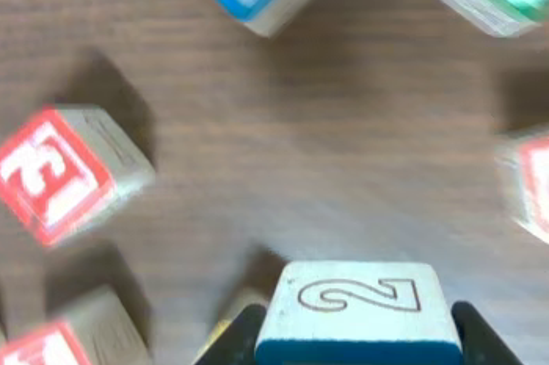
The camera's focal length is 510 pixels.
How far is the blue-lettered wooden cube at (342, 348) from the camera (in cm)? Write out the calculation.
Actual size ≈ 2.9 cm
Edges: (256, 348), (460, 348)
Size in pixels = 460 - 256 = 204 px
Distance from the camera = focal length × actual size / size in pixels = 510 × 2.9 / 204 = 7.2 cm
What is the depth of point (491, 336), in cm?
7.9
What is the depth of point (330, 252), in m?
0.18
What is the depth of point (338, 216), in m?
0.18
